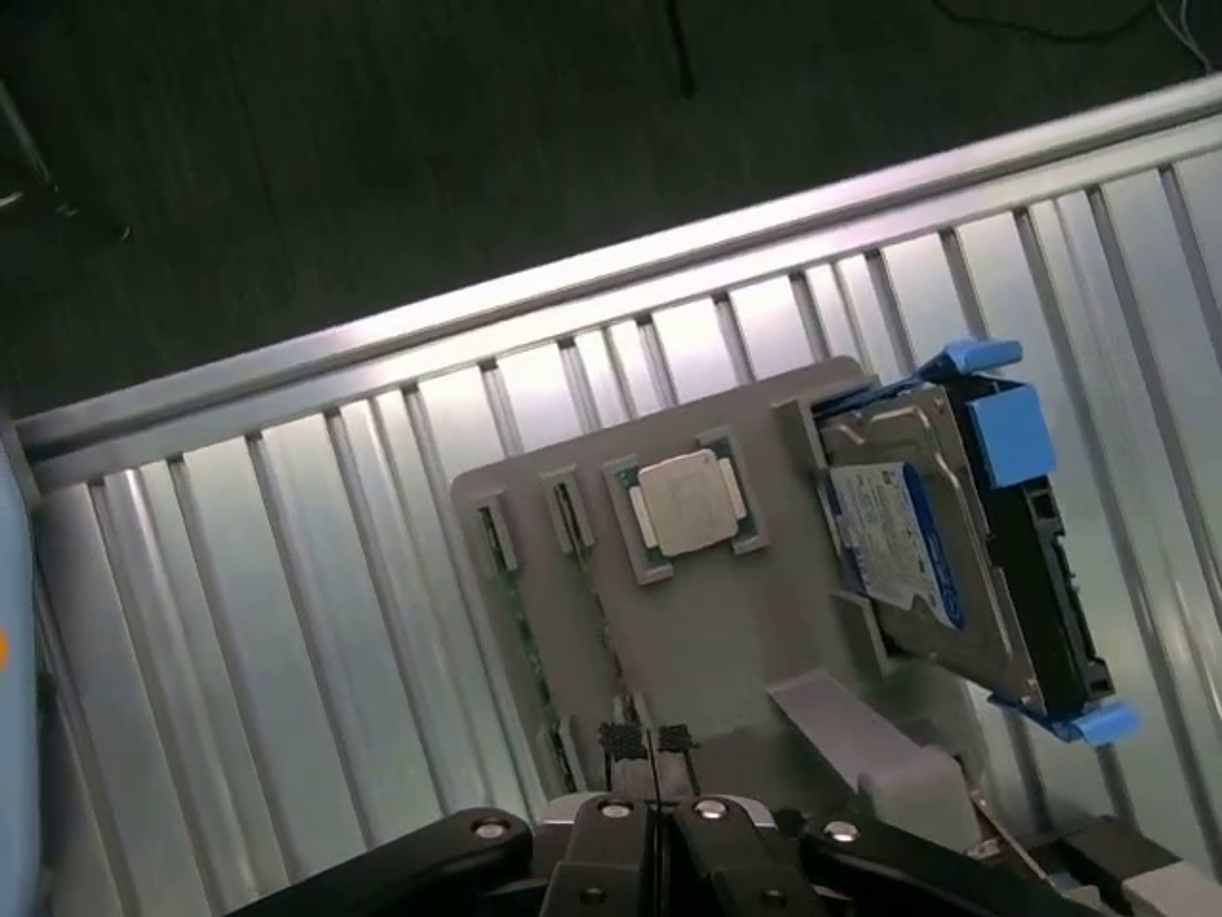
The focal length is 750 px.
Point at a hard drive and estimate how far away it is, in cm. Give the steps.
Location: (948, 526)
Edge pixels: (916, 388), (993, 692)
Span in the image = sqrt((993 - 916)^2 + (692 - 388)^2) = 314 px
Physical span: about 10.1 cm
Distance = focal length * physical span / span in the image = 750 * 10.1 / 314 = 24.1 cm
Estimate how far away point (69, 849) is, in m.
0.355
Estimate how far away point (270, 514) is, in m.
0.365
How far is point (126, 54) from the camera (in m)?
1.215
